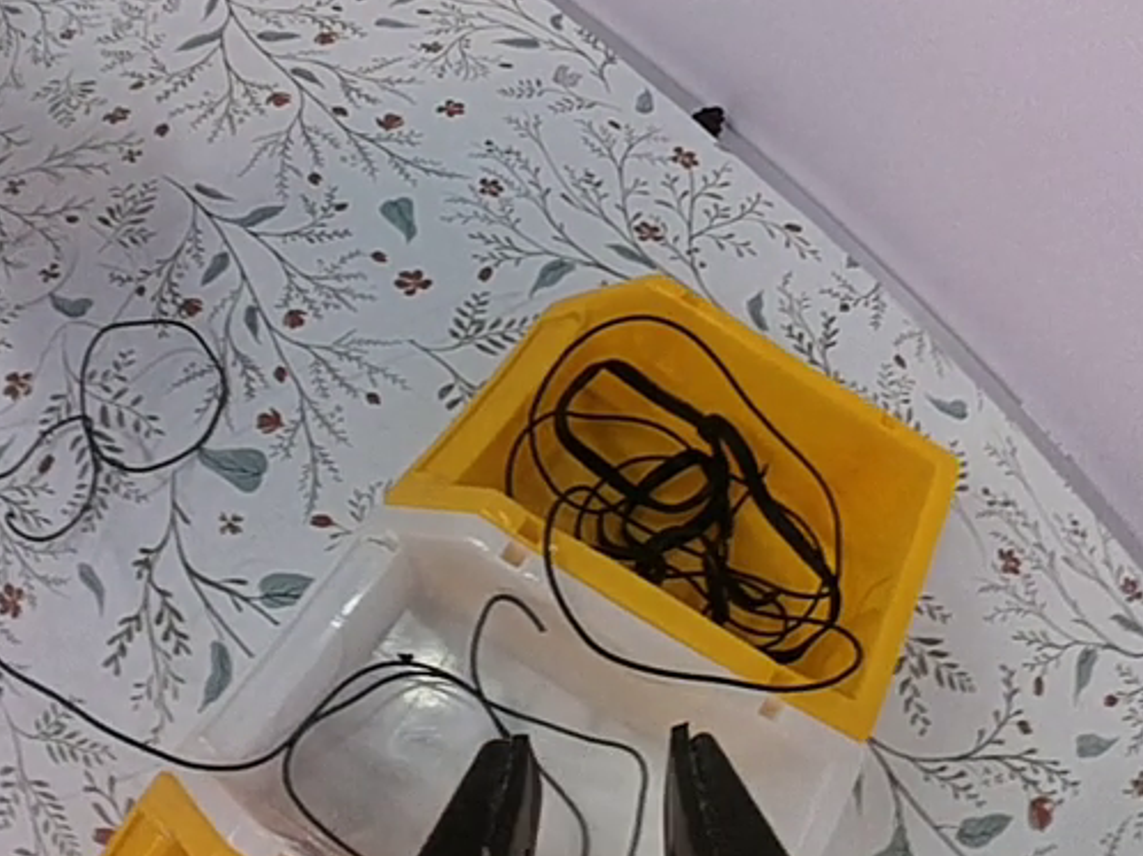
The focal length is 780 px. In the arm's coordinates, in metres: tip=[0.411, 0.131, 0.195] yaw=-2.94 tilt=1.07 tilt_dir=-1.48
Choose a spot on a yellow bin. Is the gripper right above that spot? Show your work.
Yellow bin: pixel (891, 480)
Going straight down, the gripper lands at: (490, 819)
Gap right in the image ≈ 0.141 m
Gap up in the image ≈ 0.113 m
Image right, in the arm's axes = (cos(yaw), sin(yaw)) = (cos(-2.94), sin(-2.94)) = (-0.980, -0.200)
Image up, in the arm's axes = (-sin(yaw), cos(yaw)) = (0.200, -0.980)
Move = gap right × image right + gap up × image up = 0.141 × (-0.980, -0.200) + 0.113 × (0.200, -0.980) = (-0.116, -0.139) m
New position = tip + move = (0.411, 0.131) + (-0.116, -0.139) = (0.295, -0.008) m
Distance to move = √((-0.116)² + (-0.139)²) = 0.181 m
Lined up (within 0.02 m)? 0.181 ≥ 0.02, so no
